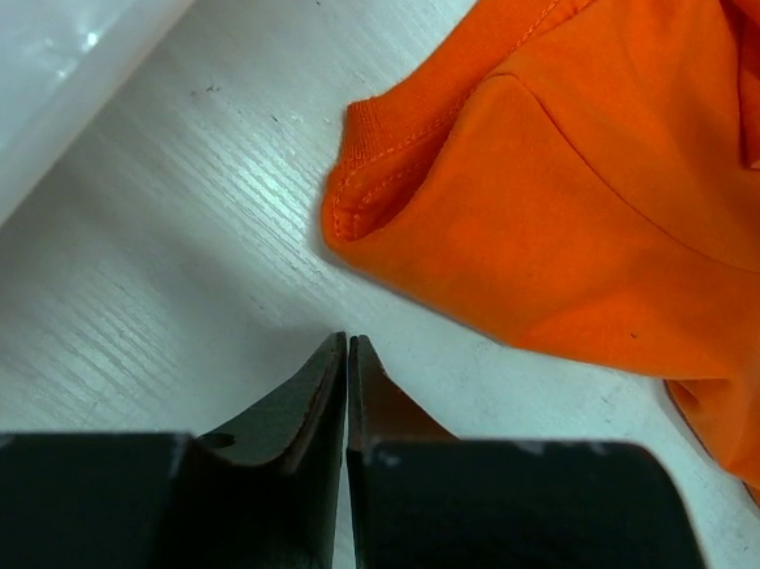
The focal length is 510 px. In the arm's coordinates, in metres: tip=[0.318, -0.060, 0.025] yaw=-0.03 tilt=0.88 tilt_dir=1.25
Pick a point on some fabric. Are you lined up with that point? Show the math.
Fabric: pixel (569, 182)
Spot straight below the gripper: (340, 339)
Error right in the picture ~ 0.070 m
Error up in the picture ~ 0.049 m
Picture right, in the arm's axes = (cos(yaw), sin(yaw)) = (cos(-0.03), sin(-0.03)) = (1.000, -0.030)
Picture up, in the arm's axes = (-sin(yaw), cos(yaw)) = (0.030, 1.000)
Move = error right * picture right + error up * picture up = 0.070 * (1.000, -0.030) + 0.049 * (0.030, 1.000) = (0.071, 0.047) m
New position = tip + move = (0.318, -0.060) + (0.071, 0.047) = (0.389, -0.013) m
Distance to move = sqrt(0.071**2 + 0.047**2) = 0.085 m
Lined up (within 0.02 m)? 0.085 >= 0.02, so no
